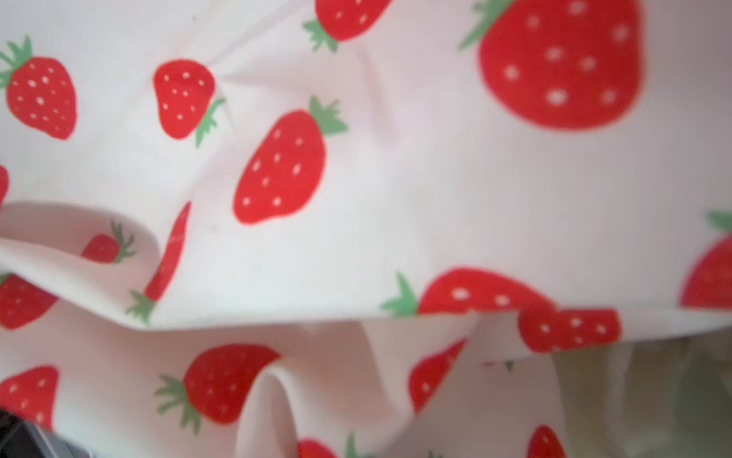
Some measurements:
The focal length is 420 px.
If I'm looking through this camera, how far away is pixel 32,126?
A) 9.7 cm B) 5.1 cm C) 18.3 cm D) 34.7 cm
A)
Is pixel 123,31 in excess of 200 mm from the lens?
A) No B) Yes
A)
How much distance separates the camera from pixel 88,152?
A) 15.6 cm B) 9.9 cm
B)
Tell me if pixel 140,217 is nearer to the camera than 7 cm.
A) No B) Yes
A)
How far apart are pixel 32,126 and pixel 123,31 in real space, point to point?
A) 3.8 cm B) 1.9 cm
A)
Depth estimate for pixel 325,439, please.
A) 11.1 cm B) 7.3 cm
B)
